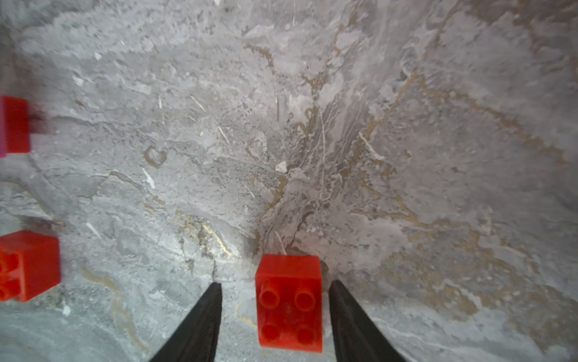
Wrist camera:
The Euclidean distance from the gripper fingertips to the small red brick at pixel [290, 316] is 13 millimetres.
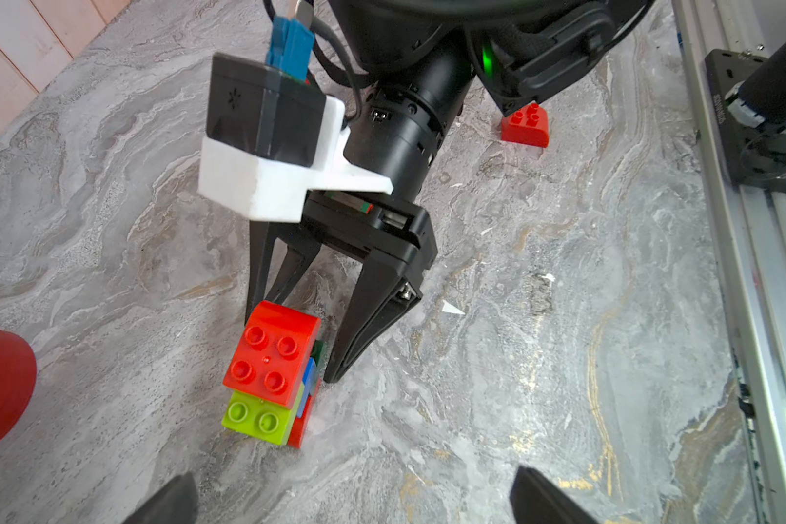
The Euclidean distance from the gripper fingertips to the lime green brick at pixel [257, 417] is 79 millimetres.
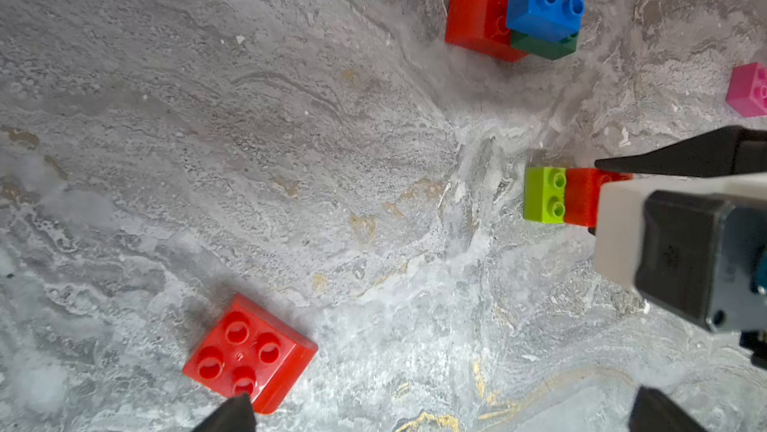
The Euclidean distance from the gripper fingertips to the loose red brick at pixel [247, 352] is 111 millimetres.
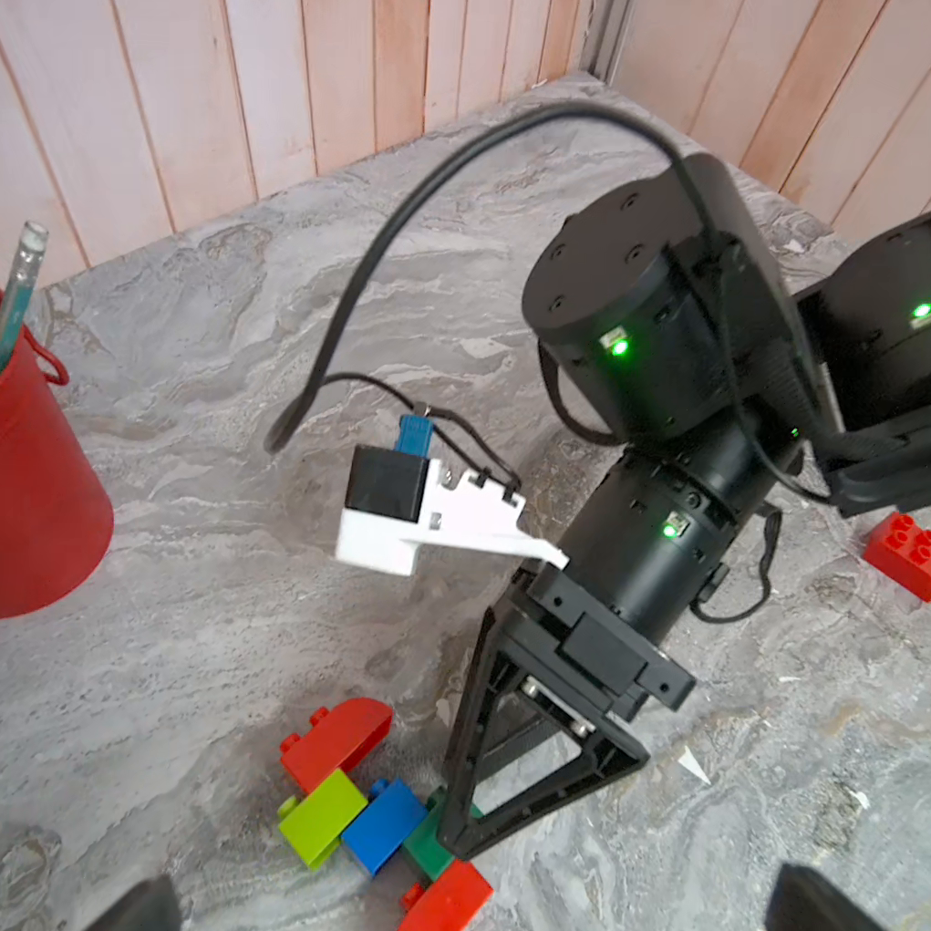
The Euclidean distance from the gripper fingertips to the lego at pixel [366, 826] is 166 millimetres.
